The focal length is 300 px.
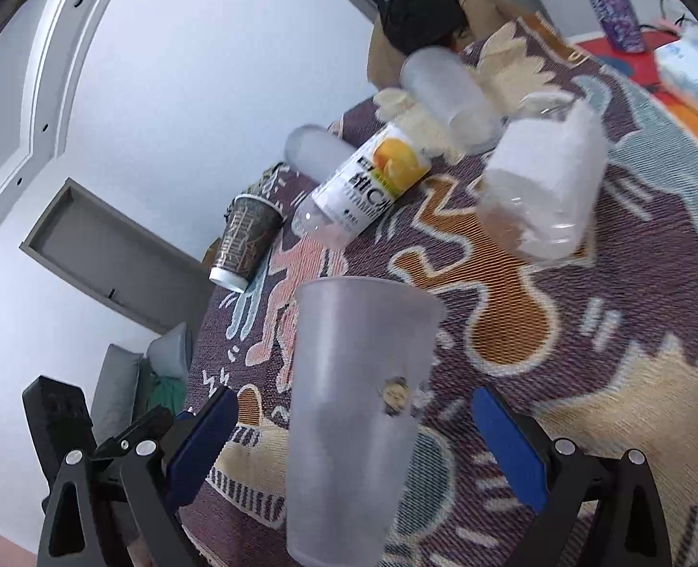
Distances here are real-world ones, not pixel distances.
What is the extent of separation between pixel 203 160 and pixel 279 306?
6.663 ft

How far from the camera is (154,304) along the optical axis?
2245 millimetres

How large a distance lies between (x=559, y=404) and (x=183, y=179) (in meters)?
2.512

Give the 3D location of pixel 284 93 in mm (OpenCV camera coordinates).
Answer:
(-385, -1131, 1468)

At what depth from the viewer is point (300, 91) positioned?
1.458 meters

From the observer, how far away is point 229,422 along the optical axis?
0.330ft

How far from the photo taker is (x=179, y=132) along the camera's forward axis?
163.5cm

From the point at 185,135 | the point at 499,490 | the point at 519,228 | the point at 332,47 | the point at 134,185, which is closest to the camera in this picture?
the point at 499,490

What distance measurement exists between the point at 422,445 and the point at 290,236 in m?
0.344

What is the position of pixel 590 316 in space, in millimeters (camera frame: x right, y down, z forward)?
(130, 15, 119)

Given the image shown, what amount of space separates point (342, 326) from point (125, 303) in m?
2.693

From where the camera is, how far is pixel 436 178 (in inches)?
10.49

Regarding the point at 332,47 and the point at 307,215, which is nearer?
the point at 307,215

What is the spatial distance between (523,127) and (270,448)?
312mm

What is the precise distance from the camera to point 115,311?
1874mm

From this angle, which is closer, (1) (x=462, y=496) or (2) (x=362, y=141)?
(1) (x=462, y=496)

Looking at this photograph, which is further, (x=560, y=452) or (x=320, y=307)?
(x=320, y=307)

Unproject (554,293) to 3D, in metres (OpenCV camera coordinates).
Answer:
(0.118, 0.004, 0.141)

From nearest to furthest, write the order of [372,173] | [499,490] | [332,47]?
[499,490], [372,173], [332,47]

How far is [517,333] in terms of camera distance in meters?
0.147

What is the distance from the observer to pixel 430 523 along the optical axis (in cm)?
11.9

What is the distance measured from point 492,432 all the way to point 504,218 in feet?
0.363

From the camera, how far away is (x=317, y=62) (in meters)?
1.303
